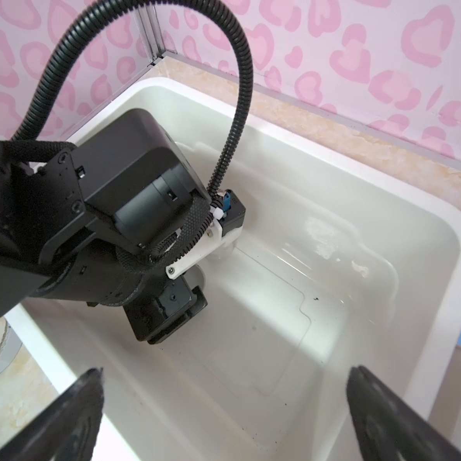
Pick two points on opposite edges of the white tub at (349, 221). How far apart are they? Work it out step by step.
Actual span: about 23.7 cm
Edge pixels: (125, 441), (428, 194)
Span in pixels = sqrt((428 - 125)^2 + (441 - 194)^2) = 391 px
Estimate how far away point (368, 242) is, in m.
0.232
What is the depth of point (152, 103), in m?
0.285
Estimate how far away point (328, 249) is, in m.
0.276
